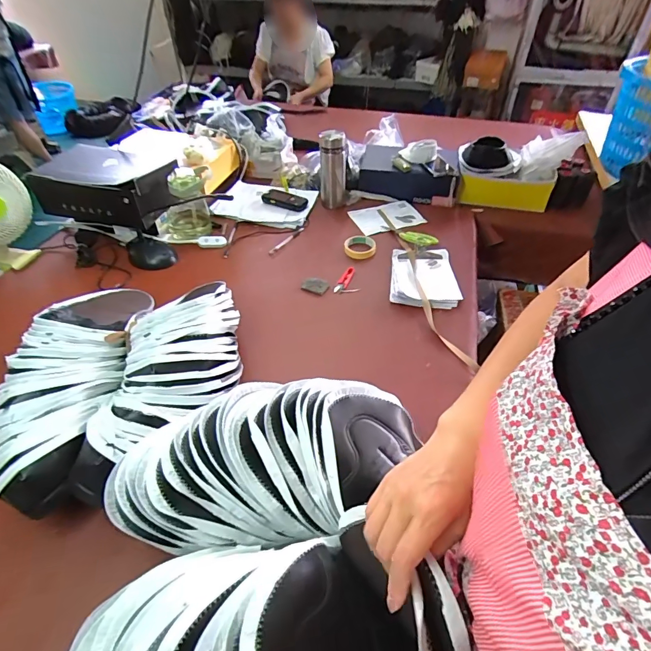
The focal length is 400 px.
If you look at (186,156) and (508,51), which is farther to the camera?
(508,51)

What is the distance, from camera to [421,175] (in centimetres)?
116.7

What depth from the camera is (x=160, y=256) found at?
108.0cm

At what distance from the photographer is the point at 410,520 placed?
13.47 inches

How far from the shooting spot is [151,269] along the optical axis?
107.3 centimetres

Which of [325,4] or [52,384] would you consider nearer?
[52,384]

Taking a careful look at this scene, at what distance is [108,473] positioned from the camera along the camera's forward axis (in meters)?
0.549

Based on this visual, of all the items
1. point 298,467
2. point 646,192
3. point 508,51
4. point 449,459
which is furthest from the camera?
point 508,51

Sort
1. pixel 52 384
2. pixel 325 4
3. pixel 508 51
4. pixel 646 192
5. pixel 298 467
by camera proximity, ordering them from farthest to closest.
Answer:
pixel 325 4 → pixel 508 51 → pixel 52 384 → pixel 298 467 → pixel 646 192

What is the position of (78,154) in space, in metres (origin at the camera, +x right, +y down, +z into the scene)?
(-0.703, -0.489, 1.150)

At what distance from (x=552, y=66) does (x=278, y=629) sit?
2610 mm

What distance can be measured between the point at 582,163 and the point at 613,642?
1.383m

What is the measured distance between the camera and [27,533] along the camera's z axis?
0.610 meters

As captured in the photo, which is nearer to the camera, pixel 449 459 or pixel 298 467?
pixel 449 459

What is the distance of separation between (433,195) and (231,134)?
0.721 meters

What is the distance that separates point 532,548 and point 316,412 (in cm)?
35.8

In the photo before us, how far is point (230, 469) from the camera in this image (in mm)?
526

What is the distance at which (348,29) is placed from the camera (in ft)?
7.228

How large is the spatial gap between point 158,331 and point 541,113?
239.0 centimetres

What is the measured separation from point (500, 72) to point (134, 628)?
2.558 meters

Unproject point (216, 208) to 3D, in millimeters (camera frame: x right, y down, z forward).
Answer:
(-336, -361, 1237)

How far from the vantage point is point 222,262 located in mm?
1069

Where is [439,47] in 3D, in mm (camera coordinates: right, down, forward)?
(614, -1497, 2120)
